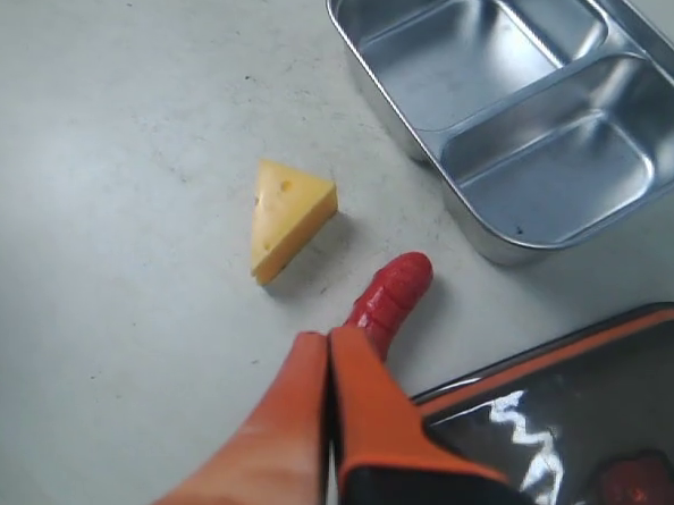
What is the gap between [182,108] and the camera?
1.292ft

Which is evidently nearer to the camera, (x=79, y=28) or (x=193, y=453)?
(x=193, y=453)

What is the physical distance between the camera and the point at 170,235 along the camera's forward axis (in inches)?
14.15

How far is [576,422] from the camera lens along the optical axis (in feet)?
0.98

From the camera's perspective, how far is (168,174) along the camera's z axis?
1.232 feet

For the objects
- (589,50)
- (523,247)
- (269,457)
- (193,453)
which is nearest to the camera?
(269,457)

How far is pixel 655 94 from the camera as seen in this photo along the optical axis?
323mm

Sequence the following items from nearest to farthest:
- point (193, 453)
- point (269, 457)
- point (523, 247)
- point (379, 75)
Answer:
point (269, 457) < point (523, 247) < point (193, 453) < point (379, 75)

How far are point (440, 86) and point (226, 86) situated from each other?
0.501 ft

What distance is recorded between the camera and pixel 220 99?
0.39m

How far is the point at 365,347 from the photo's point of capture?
10.6 centimetres

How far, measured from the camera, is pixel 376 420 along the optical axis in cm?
8.2

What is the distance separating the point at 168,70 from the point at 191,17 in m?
0.05

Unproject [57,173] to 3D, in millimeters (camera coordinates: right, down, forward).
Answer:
(-193, -55, 382)

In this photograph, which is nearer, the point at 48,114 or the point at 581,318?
the point at 581,318

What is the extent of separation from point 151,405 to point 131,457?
0.092 feet

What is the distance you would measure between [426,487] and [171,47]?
0.41 m

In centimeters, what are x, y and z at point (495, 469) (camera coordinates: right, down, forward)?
(8.0, 11.0, 29.4)

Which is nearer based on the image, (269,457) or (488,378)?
(269,457)

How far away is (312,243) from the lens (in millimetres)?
350

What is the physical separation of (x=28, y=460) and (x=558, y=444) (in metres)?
0.29

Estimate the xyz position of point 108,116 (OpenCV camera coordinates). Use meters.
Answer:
(-0.164, -0.098, 0.396)

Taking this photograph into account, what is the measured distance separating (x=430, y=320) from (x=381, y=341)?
0.04m
